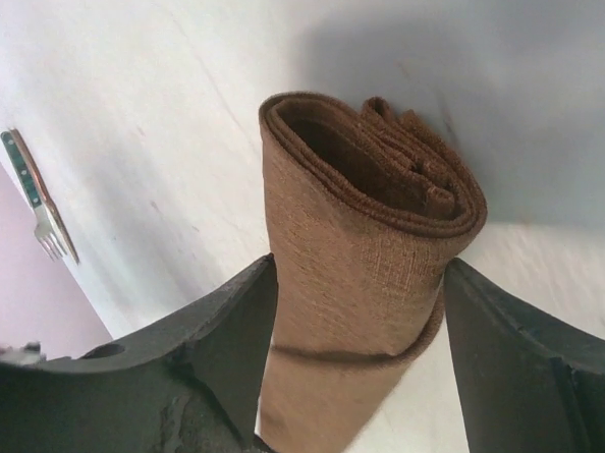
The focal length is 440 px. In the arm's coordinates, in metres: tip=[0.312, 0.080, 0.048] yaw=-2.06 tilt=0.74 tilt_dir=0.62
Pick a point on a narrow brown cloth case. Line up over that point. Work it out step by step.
Narrow brown cloth case: pixel (346, 270)
Spot straight below the gripper: (359, 263)
Offset right in the picture: about 0.000 m
Offset up in the picture: about 0.002 m
Picture right, in the arm's axes = (cos(yaw), sin(yaw)) = (cos(-2.06), sin(-2.06)) = (-0.470, -0.883)
Picture up, in the arm's axes = (-sin(yaw), cos(yaw)) = (0.883, -0.470)
Move = offset right * picture right + offset up * picture up = 0.000 * (-0.470, -0.883) + 0.002 * (0.883, -0.470) = (0.002, -0.001) m
New position = tip + move = (0.312, 0.080) + (0.002, -0.001) = (0.314, 0.079) m
Distance to move = sqrt(0.002^2 + (-0.001)^2) = 0.002 m
Lined up to begin with (within 0.02 m)? 0.002 < 0.02, so yes
